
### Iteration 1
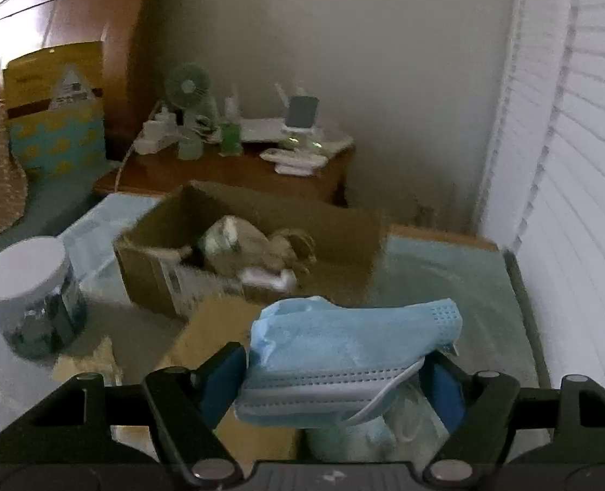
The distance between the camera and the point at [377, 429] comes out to 21.2 cm.
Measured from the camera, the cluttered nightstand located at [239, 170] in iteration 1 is 80.6 cm away.

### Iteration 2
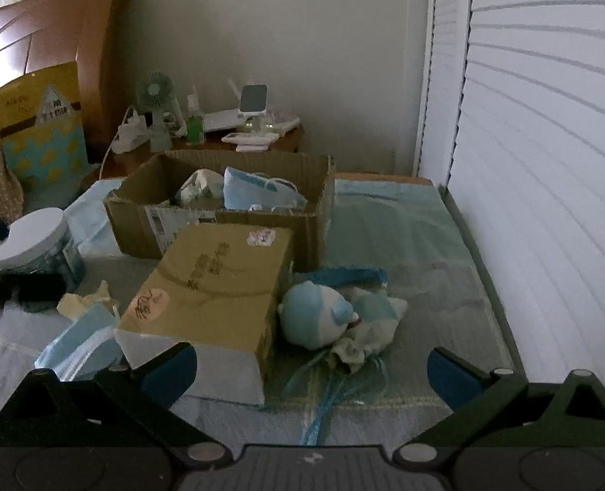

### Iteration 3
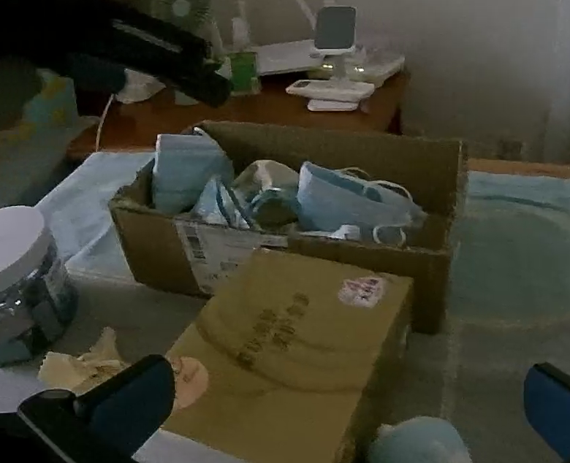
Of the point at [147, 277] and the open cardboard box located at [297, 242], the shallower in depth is the open cardboard box located at [297, 242].
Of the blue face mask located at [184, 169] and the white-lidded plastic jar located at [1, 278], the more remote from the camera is the blue face mask.
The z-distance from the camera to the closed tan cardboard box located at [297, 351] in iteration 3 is 23.6 cm.
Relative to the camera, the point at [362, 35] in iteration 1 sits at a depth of 85.8 cm.

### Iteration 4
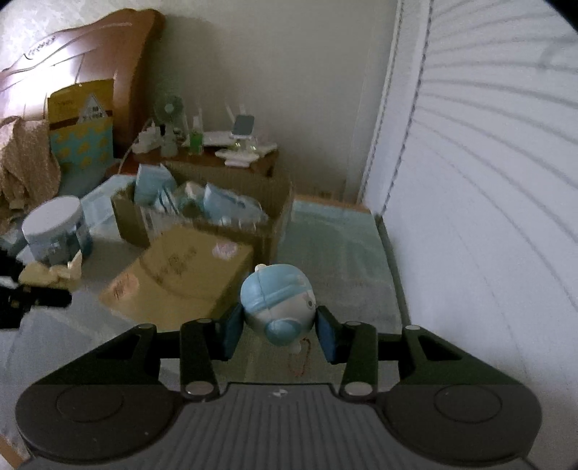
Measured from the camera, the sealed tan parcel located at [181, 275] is 21.7 cm away.
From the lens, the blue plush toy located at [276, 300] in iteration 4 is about 12.0 cm away.
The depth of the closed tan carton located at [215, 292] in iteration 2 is 22.3 cm.
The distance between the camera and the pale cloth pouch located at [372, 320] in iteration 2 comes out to 24.5 cm.
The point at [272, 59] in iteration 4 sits 78.6 cm from the camera.
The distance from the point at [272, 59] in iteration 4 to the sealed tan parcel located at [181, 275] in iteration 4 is 89.5 cm.
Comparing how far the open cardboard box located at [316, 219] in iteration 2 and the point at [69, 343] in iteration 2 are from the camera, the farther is the open cardboard box located at [316, 219] in iteration 2.
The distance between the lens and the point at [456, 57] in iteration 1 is 82.1 cm.
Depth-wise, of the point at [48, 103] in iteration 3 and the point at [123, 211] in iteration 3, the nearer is the point at [123, 211] in iteration 3.
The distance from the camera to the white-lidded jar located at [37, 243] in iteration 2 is 27.1 cm.
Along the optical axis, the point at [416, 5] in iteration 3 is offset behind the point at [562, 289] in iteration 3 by 58.8 cm.
